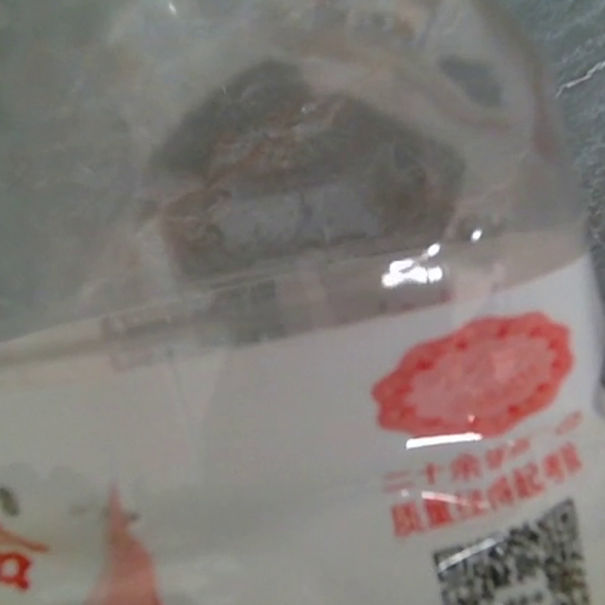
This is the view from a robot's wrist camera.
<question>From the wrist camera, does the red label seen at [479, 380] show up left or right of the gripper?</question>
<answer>right</answer>
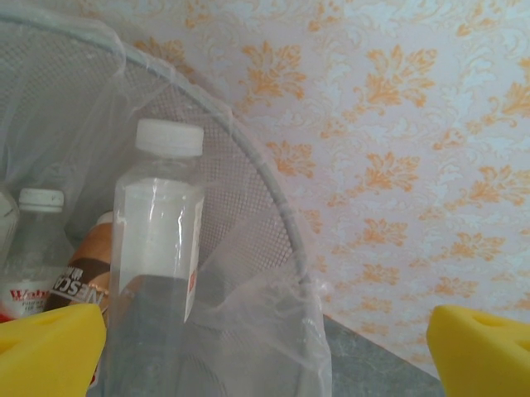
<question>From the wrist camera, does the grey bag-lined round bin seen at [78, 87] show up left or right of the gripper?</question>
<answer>left</answer>
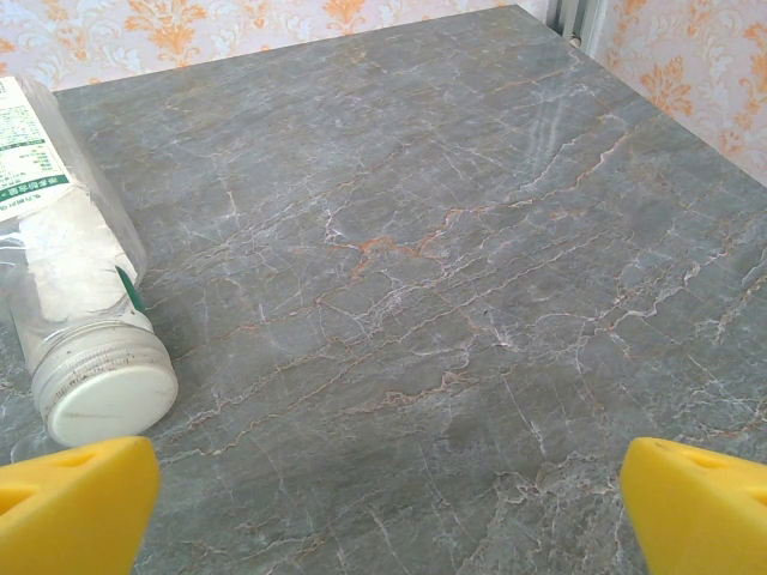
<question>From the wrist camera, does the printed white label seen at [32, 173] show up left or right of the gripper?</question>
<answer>left</answer>
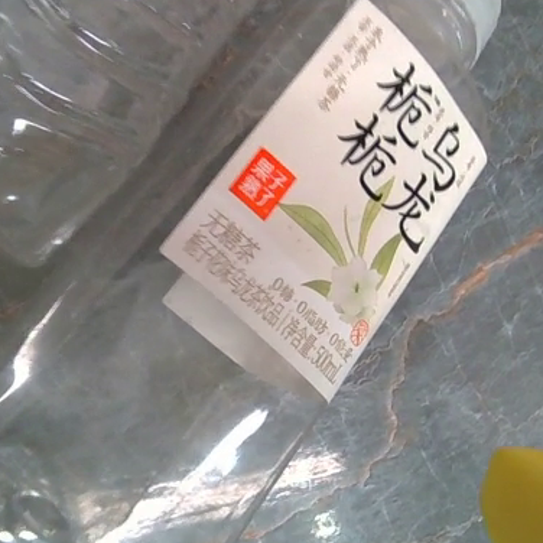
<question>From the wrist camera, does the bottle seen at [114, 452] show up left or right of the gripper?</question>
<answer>left</answer>
